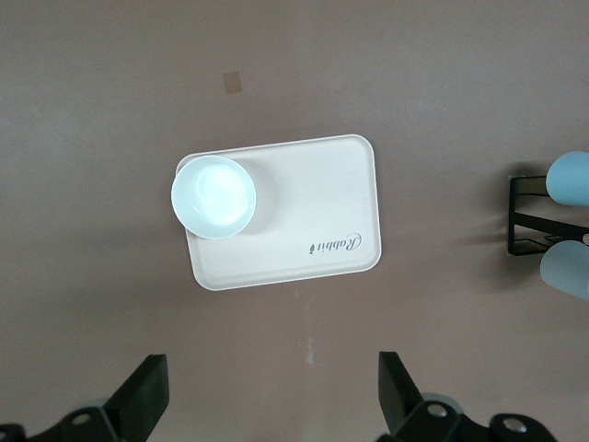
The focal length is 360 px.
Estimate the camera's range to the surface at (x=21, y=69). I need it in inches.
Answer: 20.3 inches
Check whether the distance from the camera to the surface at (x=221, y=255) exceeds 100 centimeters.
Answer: nope
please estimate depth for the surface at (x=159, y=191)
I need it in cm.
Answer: 55.6 centimeters
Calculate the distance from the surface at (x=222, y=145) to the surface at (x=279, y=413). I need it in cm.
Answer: 47.8 centimeters
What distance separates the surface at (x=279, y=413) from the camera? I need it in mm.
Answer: 638 millimeters
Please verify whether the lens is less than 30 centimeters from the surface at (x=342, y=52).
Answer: nope
